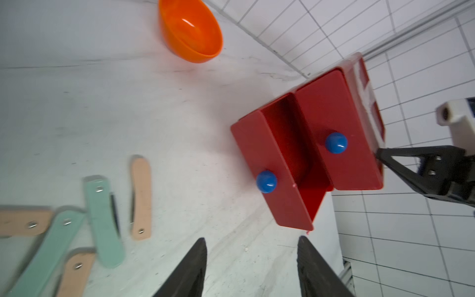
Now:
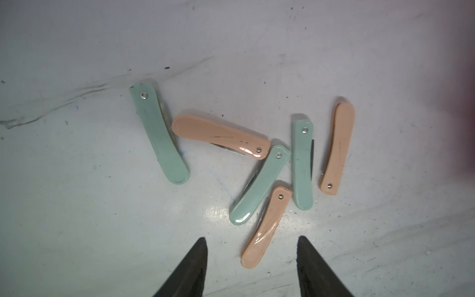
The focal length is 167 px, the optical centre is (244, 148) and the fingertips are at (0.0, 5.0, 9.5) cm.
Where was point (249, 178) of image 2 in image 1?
[22, 263]
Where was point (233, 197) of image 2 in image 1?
out of view
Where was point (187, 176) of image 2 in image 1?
out of view
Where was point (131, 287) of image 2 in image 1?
out of view
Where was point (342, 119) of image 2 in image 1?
[138, 172]
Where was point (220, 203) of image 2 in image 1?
out of view
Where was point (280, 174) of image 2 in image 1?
[74, 241]
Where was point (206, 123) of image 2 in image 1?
out of view
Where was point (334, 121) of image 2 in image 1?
[132, 175]
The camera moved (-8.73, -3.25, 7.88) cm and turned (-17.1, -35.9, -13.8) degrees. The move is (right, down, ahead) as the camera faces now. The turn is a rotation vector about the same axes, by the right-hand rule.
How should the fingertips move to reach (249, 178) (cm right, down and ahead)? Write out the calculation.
Same point in image 1: (22, 263)
Lens distortion: small
Without the rotation = (22, 263) rotated by (17.1, 35.9, 13.8) degrees = (193, 151)
Parallax in x = 193 − 249 = -56 px
Pixels from centre = 193 − 244 = -51 px
Depth = (focal length × move right − pixels from centre × move ahead) / parallax = (167 × (-8.73) − (-51) × 7.88) / (-56) = (-1457.91 − (-401.88)) / (-56) = -1056.03 / (-56) = 18.9 cm
Right of the camera ≈ 0.5 cm
Down from the camera ≈ 3.1 cm
Offset = (right, down, depth) − fingertips = (0.5, 3.1, 18.9) − (0.0, 5.0, 9.5) = (0.5, -1.9, 9.4) cm
Would closing now pinch that exact spot? no
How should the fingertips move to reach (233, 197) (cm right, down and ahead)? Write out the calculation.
Same point in image 1: out of view, so can't triangulate
Estimated depth ≈ 19.0 cm
Right of the camera ≈ -1.3 cm
Down from the camera ≈ 5.2 cm
Offset = (right, down, depth) − fingertips = (-1.3, 5.2, 19.0) − (0.0, 5.0, 9.5) = (-1.3, 0.2, 9.5) cm
Would closing now pinch that exact spot? no
